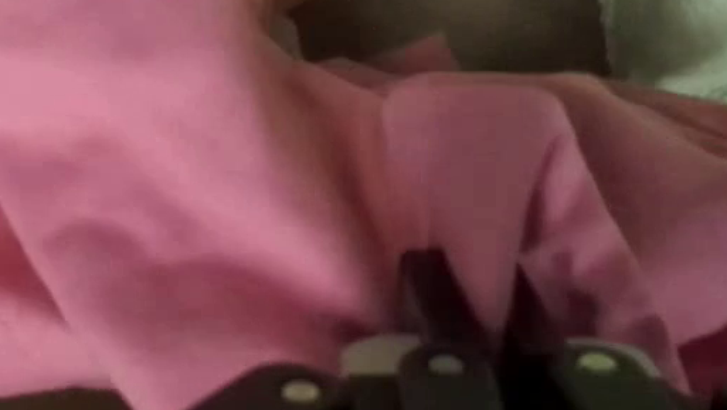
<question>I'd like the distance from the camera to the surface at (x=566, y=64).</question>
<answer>~299 mm</answer>
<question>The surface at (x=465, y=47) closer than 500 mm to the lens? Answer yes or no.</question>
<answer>yes</answer>
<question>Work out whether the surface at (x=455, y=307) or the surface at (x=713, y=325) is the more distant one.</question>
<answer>the surface at (x=713, y=325)</answer>
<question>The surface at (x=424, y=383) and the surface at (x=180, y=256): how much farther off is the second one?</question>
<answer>~38 mm</answer>
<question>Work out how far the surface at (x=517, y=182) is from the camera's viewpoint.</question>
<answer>~155 mm</answer>
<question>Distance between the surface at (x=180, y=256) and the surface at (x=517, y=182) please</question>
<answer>~54 mm</answer>
